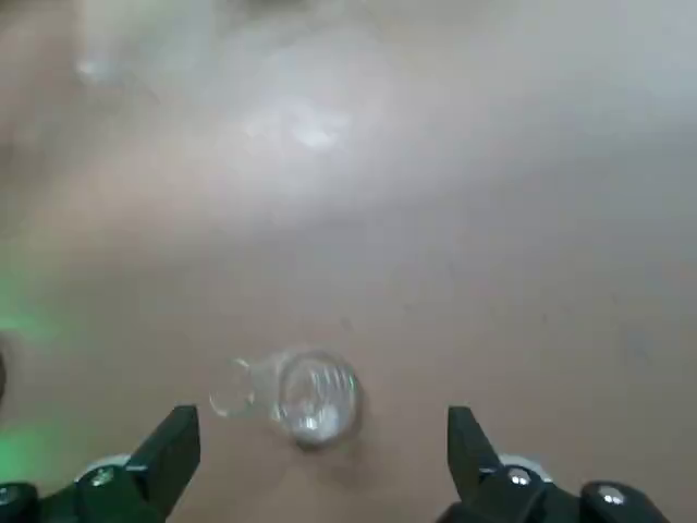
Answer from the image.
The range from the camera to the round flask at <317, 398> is 396 mm.
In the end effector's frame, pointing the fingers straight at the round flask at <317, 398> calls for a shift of 23 mm left and 99 mm down.
